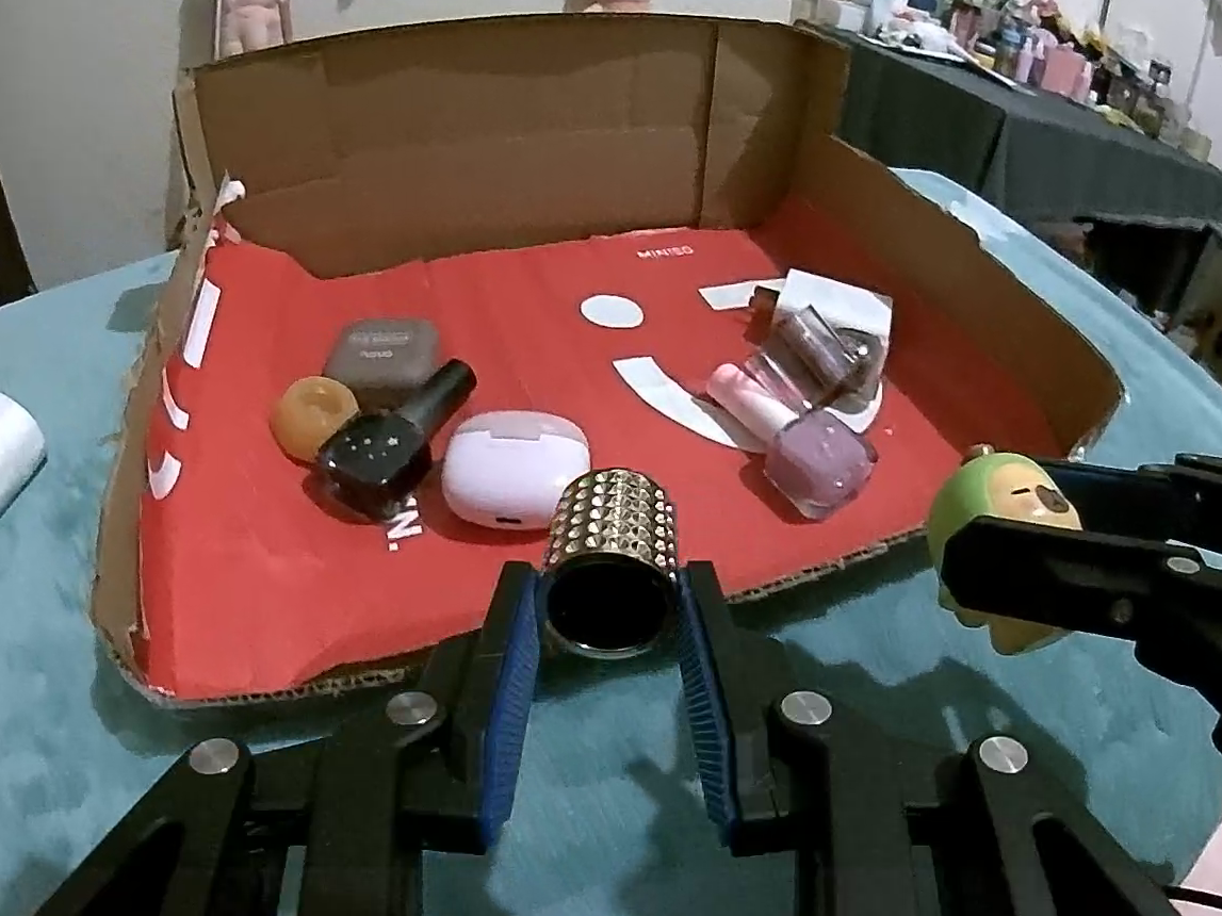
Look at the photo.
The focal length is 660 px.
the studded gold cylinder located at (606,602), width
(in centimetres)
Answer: 2.4 cm
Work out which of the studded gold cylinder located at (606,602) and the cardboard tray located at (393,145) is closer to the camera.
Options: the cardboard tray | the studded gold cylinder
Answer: the studded gold cylinder
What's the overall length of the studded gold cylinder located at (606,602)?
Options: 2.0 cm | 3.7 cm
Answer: 3.7 cm
